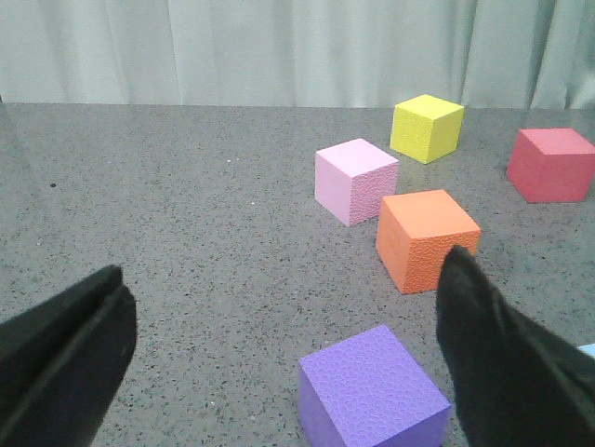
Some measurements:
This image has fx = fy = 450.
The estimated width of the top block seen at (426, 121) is 85 mm.
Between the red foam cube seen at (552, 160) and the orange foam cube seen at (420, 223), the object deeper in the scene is the red foam cube.
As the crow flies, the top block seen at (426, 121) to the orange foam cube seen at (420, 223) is 219 mm.
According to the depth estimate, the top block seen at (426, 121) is 543 mm from the camera.
